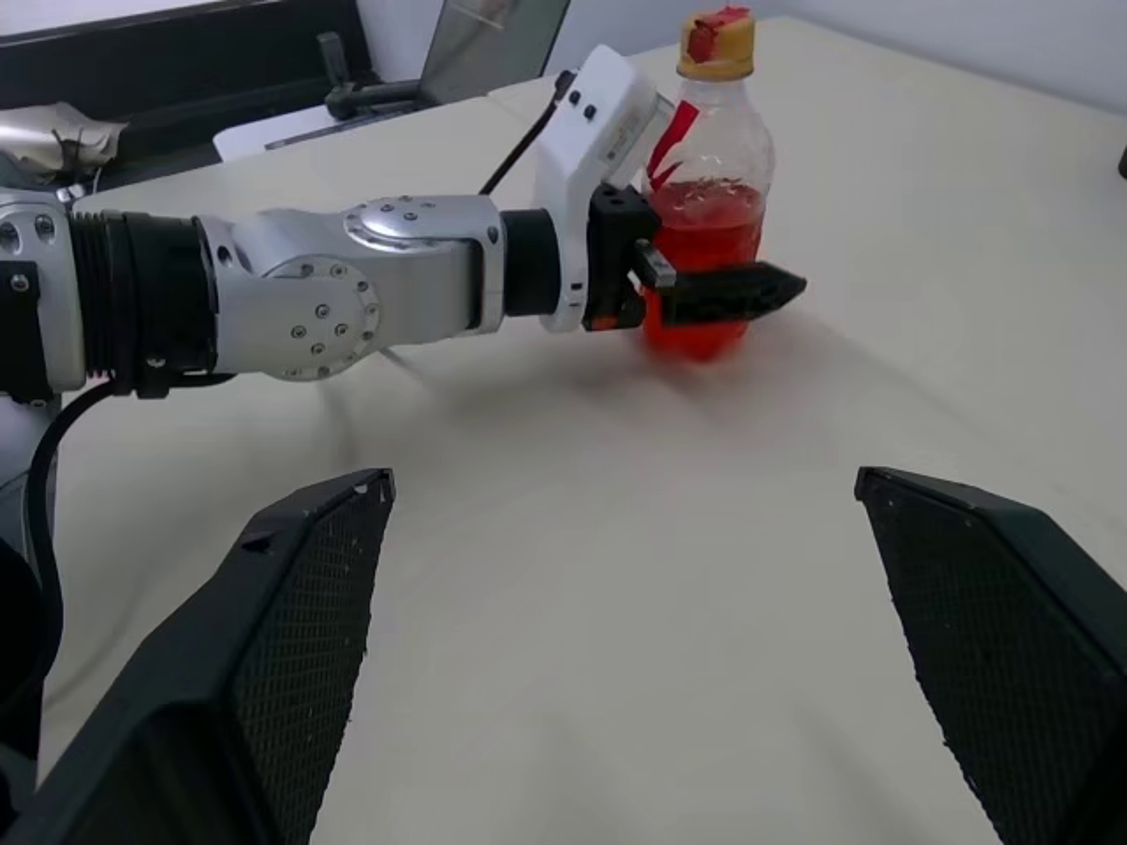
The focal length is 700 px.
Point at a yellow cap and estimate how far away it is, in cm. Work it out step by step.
Location: (717, 39)
Endpoints: (682, 44), (752, 44)
Apparent size = 752 - 682 = 70 px
Real size: about 2.8 cm
Depth = focal length * real size / apparent size = 700 * 2.8 / 70 = 28.0 cm
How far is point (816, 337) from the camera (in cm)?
37.4
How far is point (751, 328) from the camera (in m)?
0.38
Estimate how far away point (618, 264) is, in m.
0.30
